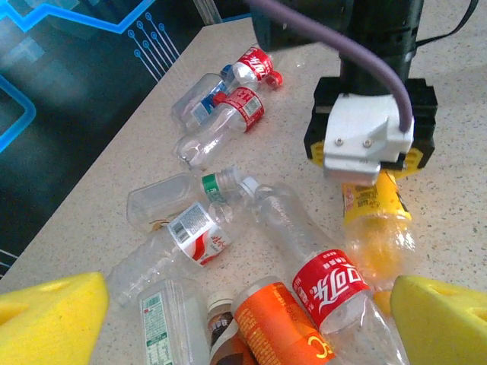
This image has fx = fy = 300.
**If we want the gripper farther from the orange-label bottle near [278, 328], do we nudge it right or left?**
left

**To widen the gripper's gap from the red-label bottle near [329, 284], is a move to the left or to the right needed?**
left

